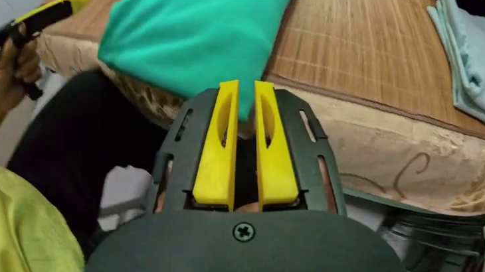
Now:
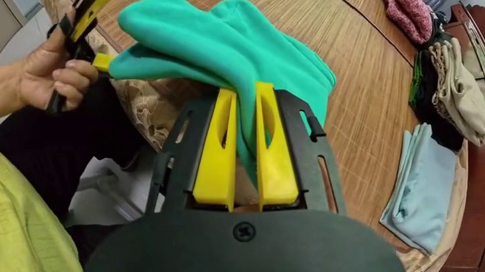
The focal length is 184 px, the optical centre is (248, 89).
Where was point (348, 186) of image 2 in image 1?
[395, 69]
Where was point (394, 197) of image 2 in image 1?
[455, 71]
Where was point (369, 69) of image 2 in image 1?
out of view
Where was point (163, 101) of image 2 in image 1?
hidden
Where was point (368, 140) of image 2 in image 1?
[391, 20]
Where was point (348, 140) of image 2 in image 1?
[368, 25]
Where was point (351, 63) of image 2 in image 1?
out of view
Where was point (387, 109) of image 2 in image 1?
out of view
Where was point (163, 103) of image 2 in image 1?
hidden
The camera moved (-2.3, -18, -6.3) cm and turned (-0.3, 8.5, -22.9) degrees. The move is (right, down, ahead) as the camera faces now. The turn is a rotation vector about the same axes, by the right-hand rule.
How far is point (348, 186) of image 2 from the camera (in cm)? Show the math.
Match in image 1: (395, 69)
Lens distortion: too large to triangulate
Depth ≈ 39.0 cm
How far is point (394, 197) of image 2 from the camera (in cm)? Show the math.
Match in image 1: (455, 71)
Lens distortion: too large to triangulate
Depth ≈ 37.4 cm
